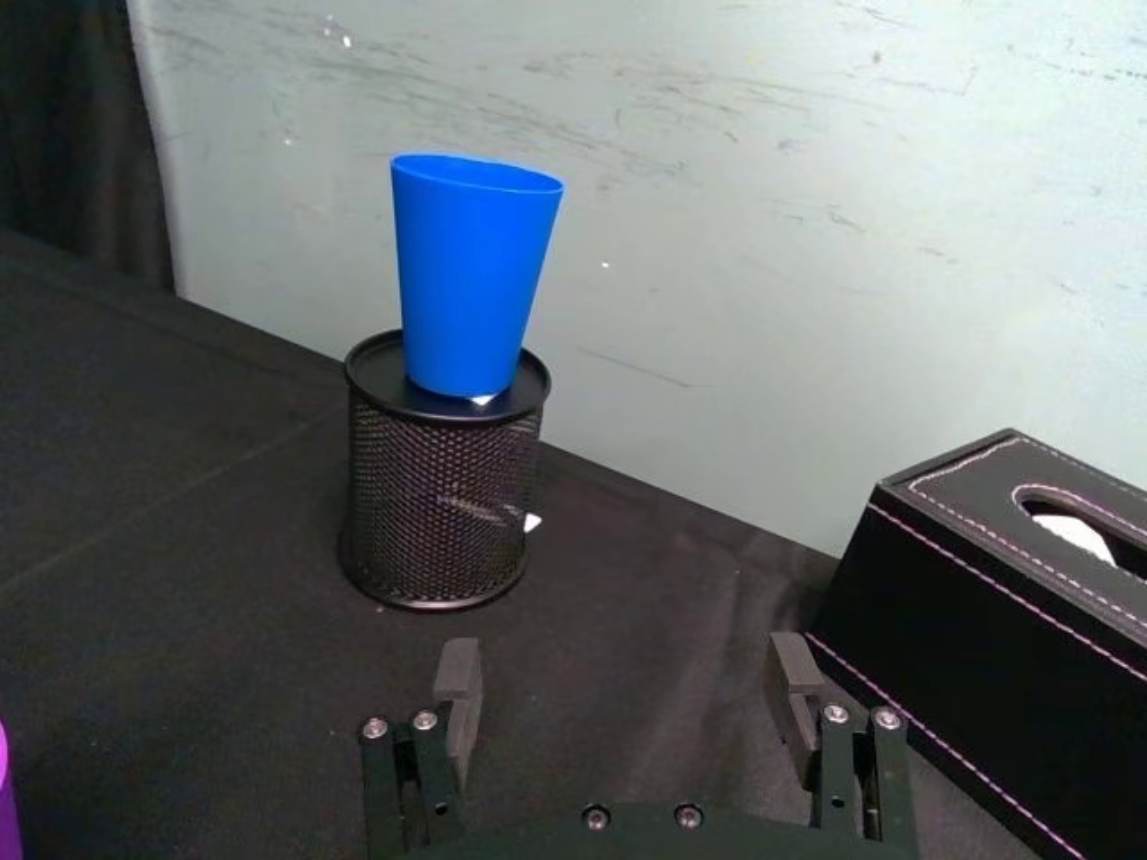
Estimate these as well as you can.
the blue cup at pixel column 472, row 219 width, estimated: 5.0 cm
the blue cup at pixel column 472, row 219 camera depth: 23.3 cm
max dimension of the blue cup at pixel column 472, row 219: 9.3 cm
